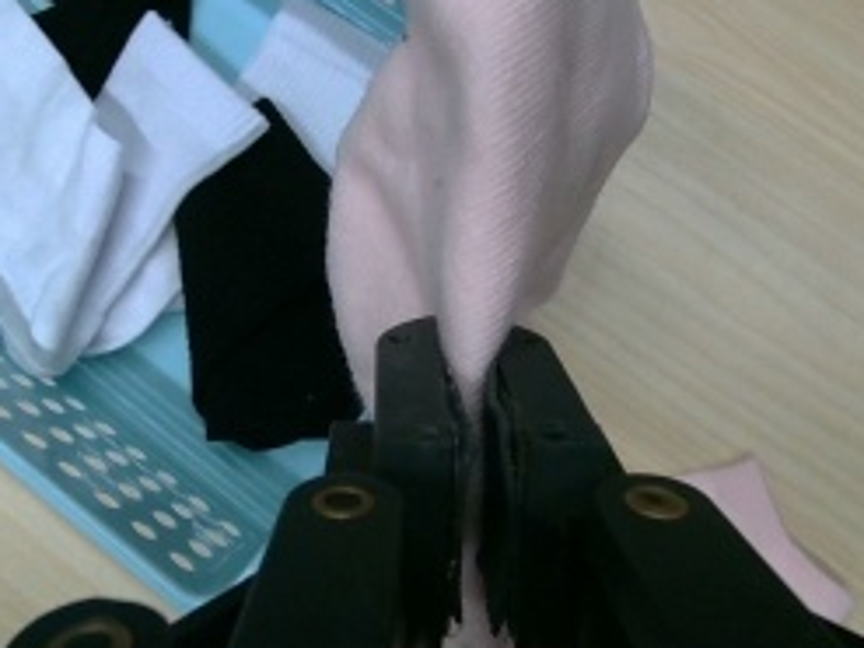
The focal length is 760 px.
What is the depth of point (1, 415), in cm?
24.0
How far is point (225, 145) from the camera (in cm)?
28.5
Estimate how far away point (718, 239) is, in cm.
29.5
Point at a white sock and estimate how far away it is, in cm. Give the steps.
Pixel: (316, 61)
Edges: (288, 119), (343, 22)
Apparent size = sqrt((343 - 288)^2 + (119 - 22)^2) = 112 px
Real size: about 4.5 cm
Distance = focal length * real size / apparent size = 760 * 4.5 / 112 = 30.5 cm
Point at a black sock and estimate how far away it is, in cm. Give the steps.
Pixel: (271, 373)
Edges: (241, 155), (282, 443)
Apparent size = sqrt((282 - 241)^2 + (443 - 155)^2) = 291 px
Real size: about 10.9 cm
Distance = focal length * real size / apparent size = 760 * 10.9 / 291 = 28.5 cm
